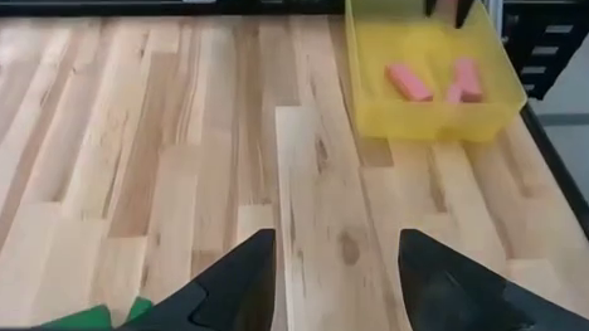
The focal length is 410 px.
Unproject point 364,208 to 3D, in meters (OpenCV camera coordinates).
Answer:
(0.074, 0.045, 0.427)

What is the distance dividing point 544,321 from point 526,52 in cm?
79.5

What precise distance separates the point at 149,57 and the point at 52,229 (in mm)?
272

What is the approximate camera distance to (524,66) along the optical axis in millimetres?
743

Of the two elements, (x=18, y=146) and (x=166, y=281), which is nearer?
(x=166, y=281)

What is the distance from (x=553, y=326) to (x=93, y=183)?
1.492ft

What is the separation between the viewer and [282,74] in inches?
21.77

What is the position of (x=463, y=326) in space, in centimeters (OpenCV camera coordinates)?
(3.0, 2.9, 7.1)

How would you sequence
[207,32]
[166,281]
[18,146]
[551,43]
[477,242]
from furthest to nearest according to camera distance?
[551,43] → [207,32] → [18,146] → [477,242] → [166,281]

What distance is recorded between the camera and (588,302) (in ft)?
1.211

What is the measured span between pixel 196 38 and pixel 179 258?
1.127 ft

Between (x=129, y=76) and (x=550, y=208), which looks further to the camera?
(x=129, y=76)

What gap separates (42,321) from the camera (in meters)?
0.347

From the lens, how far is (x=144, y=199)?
426mm

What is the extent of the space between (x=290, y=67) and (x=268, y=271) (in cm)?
49.9

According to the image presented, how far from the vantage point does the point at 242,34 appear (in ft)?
1.986

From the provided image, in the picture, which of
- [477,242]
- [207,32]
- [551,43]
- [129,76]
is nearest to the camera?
[477,242]

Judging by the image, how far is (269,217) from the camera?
0.417m

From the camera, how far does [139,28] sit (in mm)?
608

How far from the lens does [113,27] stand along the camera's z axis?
608mm

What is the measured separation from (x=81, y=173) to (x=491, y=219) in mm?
442

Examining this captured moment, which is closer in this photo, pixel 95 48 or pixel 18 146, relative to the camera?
pixel 18 146

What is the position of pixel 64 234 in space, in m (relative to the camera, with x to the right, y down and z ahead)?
(-0.224, 0.068, 0.399)
